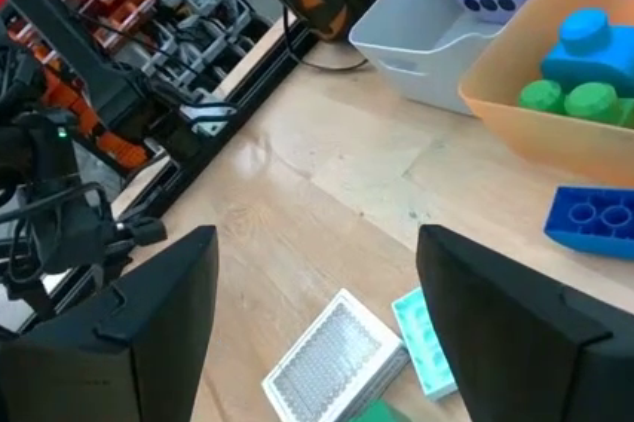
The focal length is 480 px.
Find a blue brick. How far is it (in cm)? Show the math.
Location: (606, 220)
Edges: (600, 255), (609, 189)
Span in the image = √((609 − 600)² + (255 − 189)²) = 67 px
Real span ≈ 3.6 cm
Depth = focal length × real span / span in the image = 480 × 3.6 / 67 = 25.8 cm
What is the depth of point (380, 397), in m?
0.295
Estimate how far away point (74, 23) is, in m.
0.584
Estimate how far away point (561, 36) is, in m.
0.307
